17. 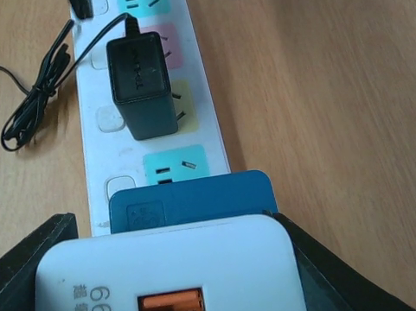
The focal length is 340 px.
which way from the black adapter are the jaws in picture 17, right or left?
Right.
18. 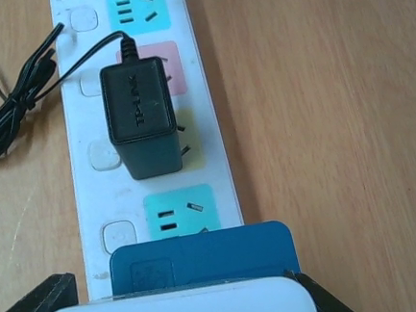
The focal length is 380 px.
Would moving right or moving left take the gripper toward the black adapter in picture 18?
Left.
